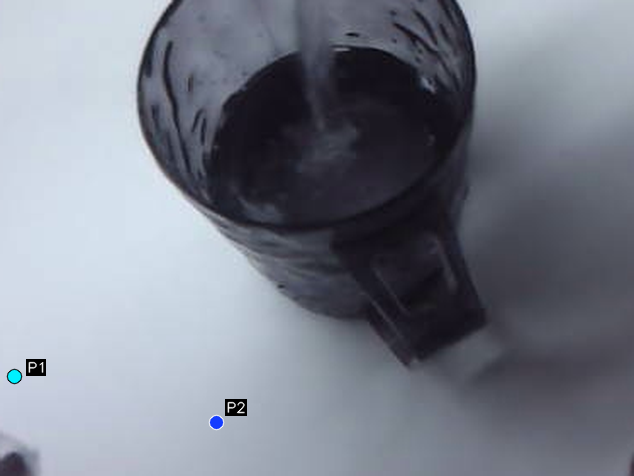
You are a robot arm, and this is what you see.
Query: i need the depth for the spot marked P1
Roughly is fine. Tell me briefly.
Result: Looks like 0.26 m.
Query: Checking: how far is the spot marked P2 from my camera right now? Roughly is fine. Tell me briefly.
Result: The spot marked P2 sits about 0.25 m away.
